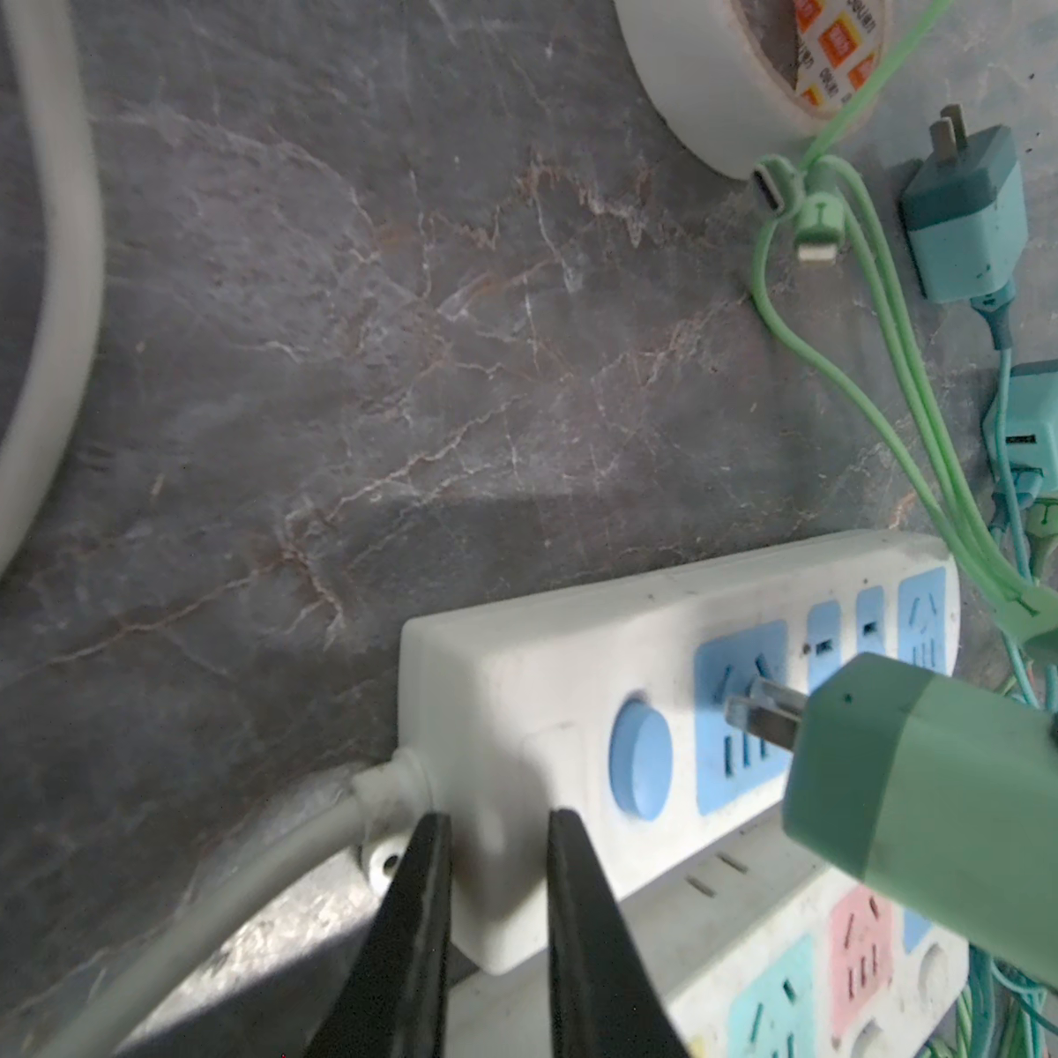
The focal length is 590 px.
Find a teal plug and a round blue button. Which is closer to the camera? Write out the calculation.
Teal plug: at (962, 204), depth: about 21.1 cm
Round blue button: at (638, 755), depth: about 10.7 cm
Depths: 10.7 < 21.1
Closer: round blue button
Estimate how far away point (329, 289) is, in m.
0.10
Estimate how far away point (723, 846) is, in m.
0.15
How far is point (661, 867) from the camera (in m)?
0.12
